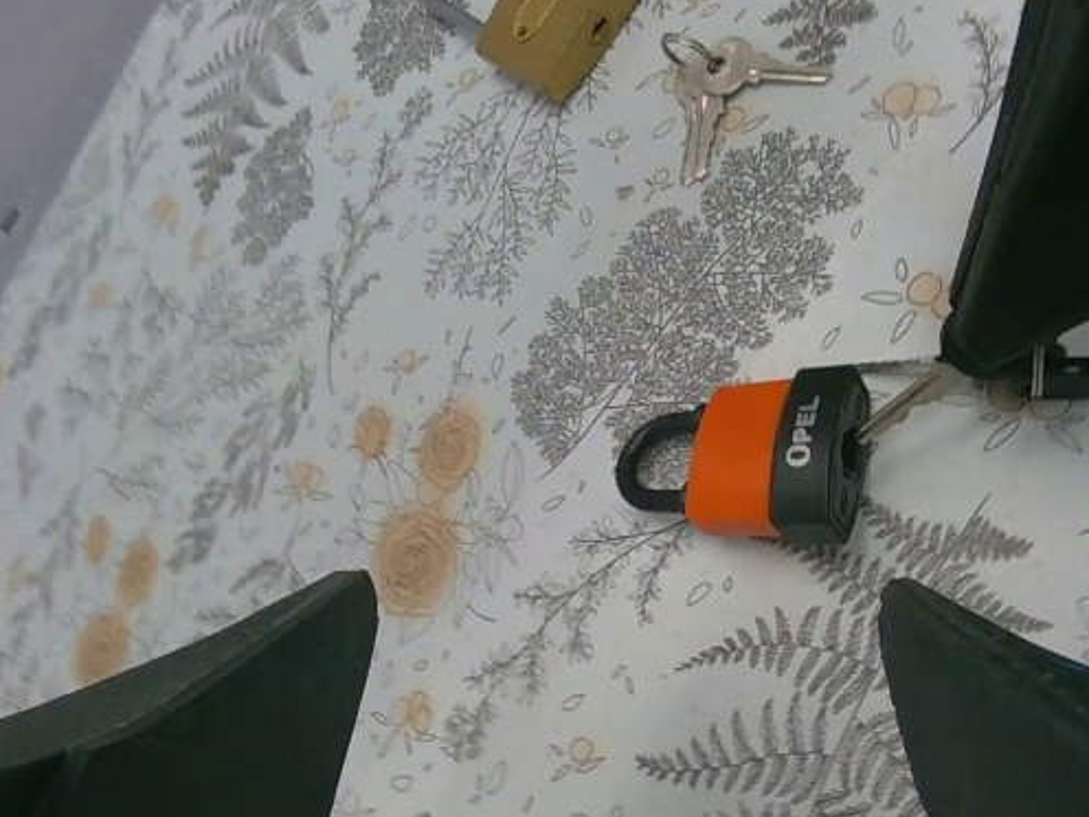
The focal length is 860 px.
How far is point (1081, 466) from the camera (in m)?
0.206
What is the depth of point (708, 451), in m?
0.224
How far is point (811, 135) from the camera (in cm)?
26.0
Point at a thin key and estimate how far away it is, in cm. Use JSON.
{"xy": [940, 378], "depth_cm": 20.0}
